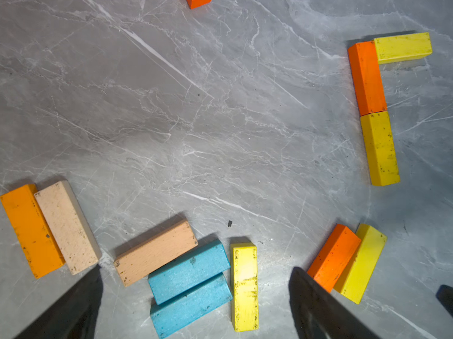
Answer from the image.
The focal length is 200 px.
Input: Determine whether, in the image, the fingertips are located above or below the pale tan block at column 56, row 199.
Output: The fingertips appear below the pale tan block at column 56, row 199 in the image.
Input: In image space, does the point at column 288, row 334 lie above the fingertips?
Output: No.
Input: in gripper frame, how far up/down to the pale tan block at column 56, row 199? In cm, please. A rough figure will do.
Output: The TCP, moving up or down in the gripper's frame to center on the pale tan block at column 56, row 199, needs to go 4 cm down.
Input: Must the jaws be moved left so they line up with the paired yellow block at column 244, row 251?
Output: No
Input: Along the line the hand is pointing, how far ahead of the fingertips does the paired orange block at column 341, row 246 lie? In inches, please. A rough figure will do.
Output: 5 in from the fingertips.
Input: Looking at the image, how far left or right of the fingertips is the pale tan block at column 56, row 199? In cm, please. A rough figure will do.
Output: About 15 cm left.
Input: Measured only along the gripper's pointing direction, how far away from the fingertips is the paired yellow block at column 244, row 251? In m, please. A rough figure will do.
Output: Something like 0.10 m.
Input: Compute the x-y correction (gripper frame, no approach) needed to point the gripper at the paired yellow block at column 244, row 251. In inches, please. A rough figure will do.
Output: Shift 2 in right and 4 in down.
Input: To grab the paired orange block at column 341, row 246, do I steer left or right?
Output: Right, as far as I can tell.
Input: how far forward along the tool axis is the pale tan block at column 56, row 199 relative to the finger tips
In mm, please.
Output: That'd be 109 mm.
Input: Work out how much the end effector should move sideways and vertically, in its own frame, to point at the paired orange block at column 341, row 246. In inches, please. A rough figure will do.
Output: It's 7 in right and 4 in down in the gripper's frame.
